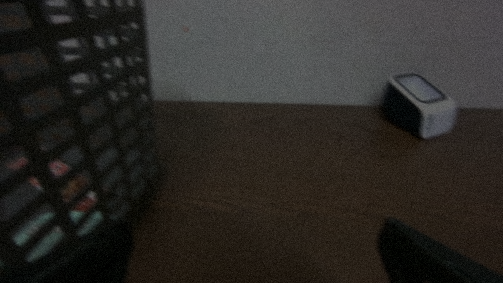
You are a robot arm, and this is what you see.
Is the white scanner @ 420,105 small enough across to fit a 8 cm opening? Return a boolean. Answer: False
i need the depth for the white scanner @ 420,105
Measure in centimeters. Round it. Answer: Around 45 cm.
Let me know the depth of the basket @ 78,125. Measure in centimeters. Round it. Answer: Roughly 19 cm from the viewpoint.
